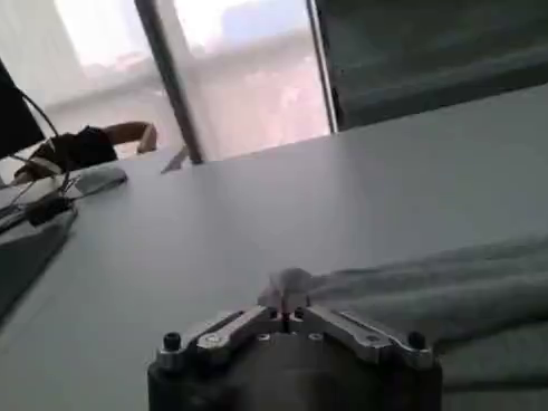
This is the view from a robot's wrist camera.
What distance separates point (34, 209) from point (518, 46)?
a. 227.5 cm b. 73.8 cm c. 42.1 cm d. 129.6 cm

d

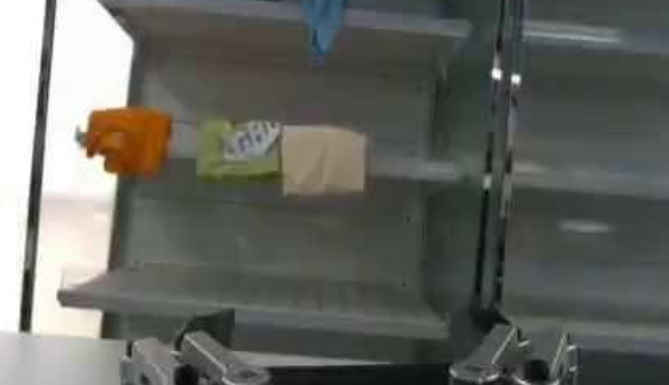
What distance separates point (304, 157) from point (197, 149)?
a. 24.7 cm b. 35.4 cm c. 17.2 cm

a

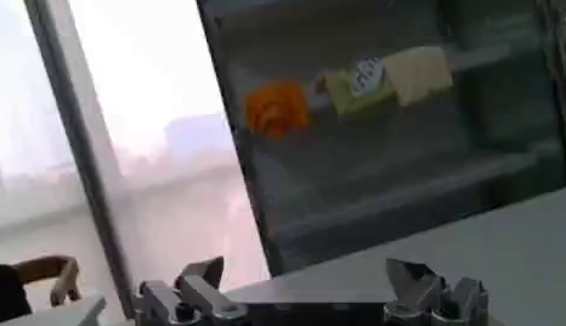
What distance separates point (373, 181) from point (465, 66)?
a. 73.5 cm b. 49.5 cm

b

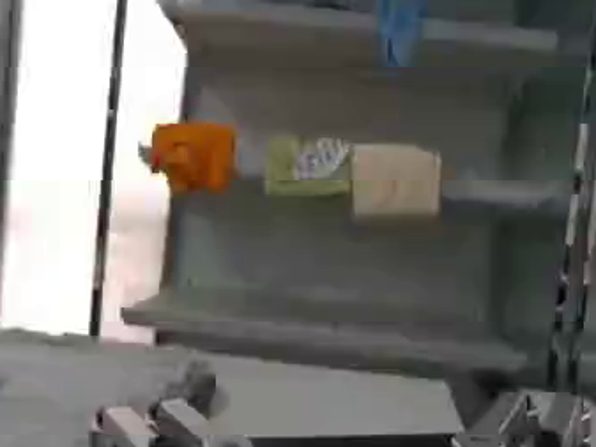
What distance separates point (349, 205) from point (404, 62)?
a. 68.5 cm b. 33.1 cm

b

